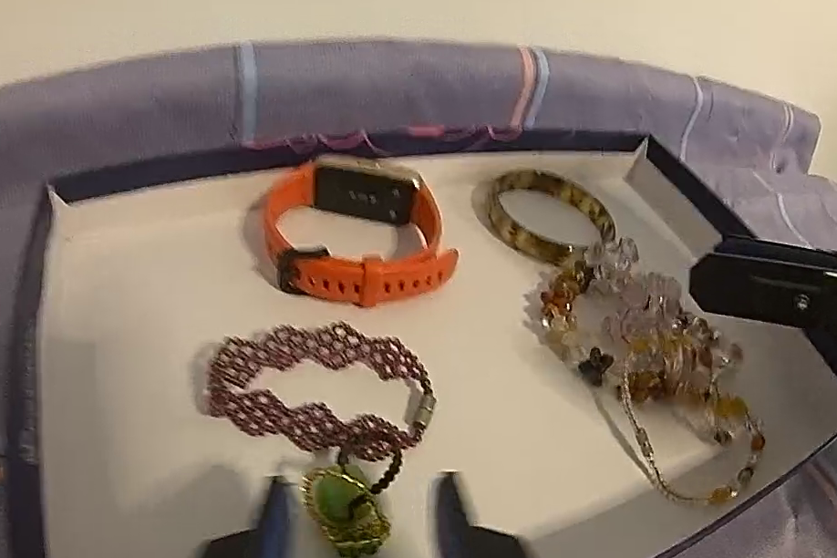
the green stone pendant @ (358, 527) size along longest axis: 0.025 m
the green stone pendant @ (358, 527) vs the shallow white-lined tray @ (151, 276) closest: the green stone pendant
